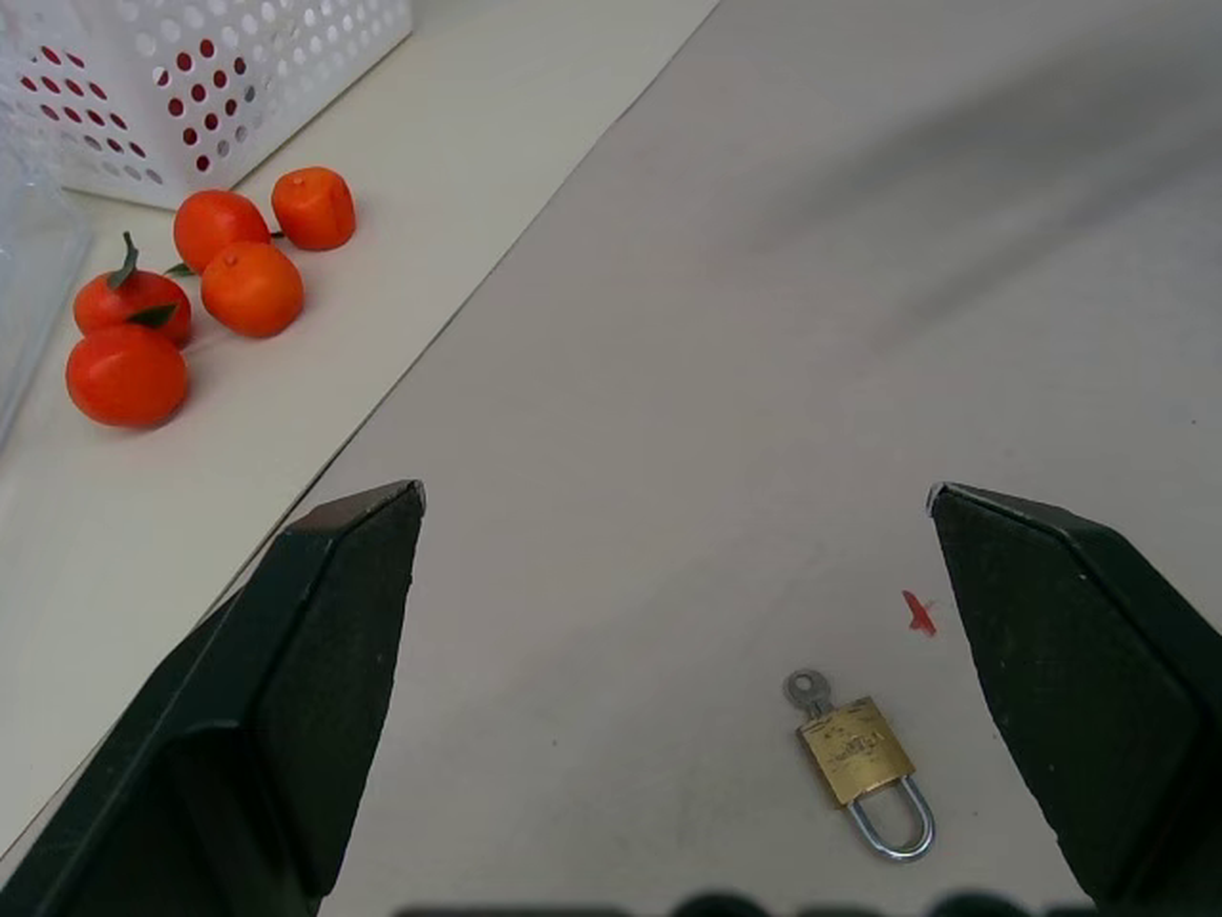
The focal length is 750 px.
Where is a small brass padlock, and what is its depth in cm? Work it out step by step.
Pixel: (850, 740)
Edges: (828, 781), (897, 741)
Apparent span = sqrt((897 - 828)**2 + (781 - 741)**2) = 80 px
Real span ~ 2.2 cm
Depth = focal length * real span / apparent span = 750 * 2.2 / 80 = 20.6 cm
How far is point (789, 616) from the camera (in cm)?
23.1
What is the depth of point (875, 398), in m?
0.280
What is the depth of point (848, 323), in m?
0.306
